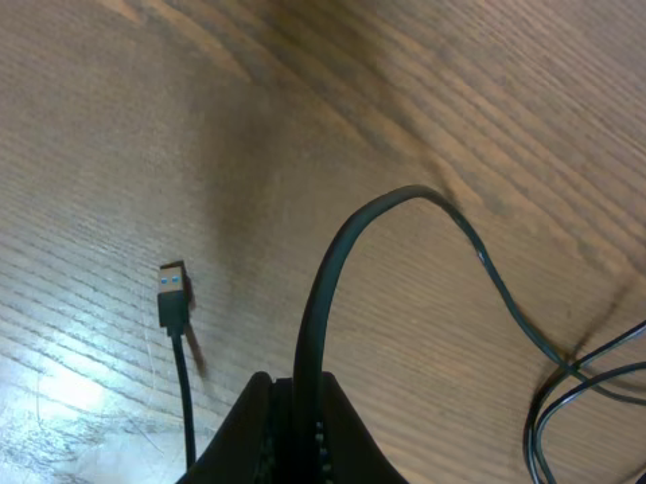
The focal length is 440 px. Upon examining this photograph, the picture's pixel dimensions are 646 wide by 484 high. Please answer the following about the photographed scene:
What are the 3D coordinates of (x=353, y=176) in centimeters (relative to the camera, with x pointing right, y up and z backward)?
(1.7, 3.7, -25.3)

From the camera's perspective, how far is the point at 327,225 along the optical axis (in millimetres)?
250

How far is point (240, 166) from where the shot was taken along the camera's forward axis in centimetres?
23.2

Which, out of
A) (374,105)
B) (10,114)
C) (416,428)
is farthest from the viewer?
(416,428)

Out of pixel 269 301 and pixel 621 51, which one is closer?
pixel 269 301

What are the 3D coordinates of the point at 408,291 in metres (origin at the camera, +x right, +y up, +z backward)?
(0.051, -0.030, -0.268)

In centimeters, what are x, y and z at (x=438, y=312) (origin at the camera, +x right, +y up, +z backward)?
(7.1, -4.4, -27.6)

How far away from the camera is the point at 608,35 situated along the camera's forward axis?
0.31 meters

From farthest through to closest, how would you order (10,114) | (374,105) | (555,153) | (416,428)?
(555,153)
(416,428)
(374,105)
(10,114)

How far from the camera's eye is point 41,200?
7.99 inches

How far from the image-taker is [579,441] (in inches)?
12.50

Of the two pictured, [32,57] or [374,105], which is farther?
[374,105]

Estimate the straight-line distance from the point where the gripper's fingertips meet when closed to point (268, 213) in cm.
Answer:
15.4

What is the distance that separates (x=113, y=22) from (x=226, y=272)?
13.8cm

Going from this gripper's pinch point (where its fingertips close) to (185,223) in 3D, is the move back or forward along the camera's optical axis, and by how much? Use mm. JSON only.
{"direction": "forward", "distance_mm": 130}

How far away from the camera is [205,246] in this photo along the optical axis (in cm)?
22.9

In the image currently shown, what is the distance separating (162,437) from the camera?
228 millimetres

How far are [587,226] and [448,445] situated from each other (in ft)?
0.57

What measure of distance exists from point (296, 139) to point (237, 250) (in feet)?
0.23

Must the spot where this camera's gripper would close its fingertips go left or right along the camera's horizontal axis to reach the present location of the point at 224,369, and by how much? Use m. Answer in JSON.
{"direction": "left", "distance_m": 0.047}

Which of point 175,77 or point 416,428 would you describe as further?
point 416,428

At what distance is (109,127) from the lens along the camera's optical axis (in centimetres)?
21.1

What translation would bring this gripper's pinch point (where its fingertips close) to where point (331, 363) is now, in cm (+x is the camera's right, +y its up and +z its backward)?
(1.2, -3.7, -16.1)

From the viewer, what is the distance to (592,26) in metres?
0.30

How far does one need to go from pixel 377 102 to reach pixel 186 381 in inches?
7.44

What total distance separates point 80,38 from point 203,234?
0.11 meters

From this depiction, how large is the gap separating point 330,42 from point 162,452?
24.3cm
